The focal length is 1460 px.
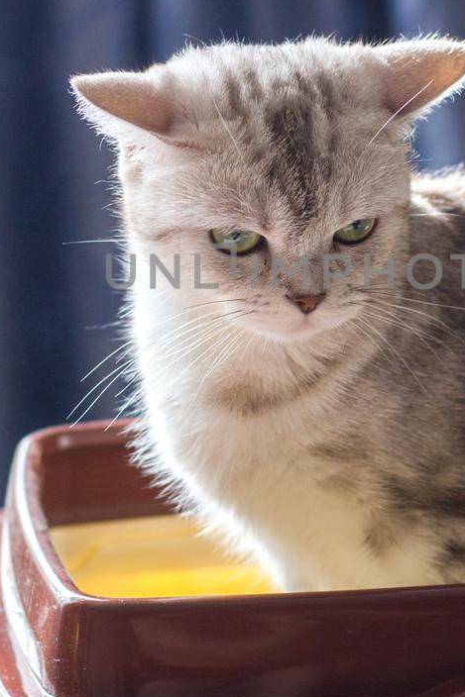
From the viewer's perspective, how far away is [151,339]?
0.94 m

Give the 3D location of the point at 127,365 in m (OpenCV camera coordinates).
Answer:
(-0.07, 0.01, 1.02)

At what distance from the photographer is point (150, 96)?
2.72ft

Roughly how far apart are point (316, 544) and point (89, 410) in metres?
0.59

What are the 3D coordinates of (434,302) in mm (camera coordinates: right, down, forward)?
(126, -29, 906)

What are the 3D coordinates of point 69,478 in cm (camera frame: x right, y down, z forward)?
(-11, 9, 104)

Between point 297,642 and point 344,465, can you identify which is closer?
point 297,642

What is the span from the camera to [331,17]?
170 cm

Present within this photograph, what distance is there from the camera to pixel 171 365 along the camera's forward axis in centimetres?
92

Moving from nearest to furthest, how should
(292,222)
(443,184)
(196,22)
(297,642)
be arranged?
(297,642) < (292,222) < (443,184) < (196,22)

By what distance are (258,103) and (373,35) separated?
0.94 metres

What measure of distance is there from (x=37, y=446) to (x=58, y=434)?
4 centimetres

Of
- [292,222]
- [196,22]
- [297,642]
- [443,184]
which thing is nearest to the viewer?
[297,642]

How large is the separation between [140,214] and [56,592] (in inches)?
11.7

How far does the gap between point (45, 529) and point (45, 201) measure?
84 cm

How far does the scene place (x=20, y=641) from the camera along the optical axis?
75 cm

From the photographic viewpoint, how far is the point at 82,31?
1.56 metres

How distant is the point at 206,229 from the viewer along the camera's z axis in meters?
0.87

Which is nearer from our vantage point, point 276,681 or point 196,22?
point 276,681

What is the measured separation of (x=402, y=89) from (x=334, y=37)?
2.57 feet

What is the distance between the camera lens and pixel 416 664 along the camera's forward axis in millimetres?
653

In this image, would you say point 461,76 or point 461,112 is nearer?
point 461,76

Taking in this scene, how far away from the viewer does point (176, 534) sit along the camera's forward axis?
1064mm
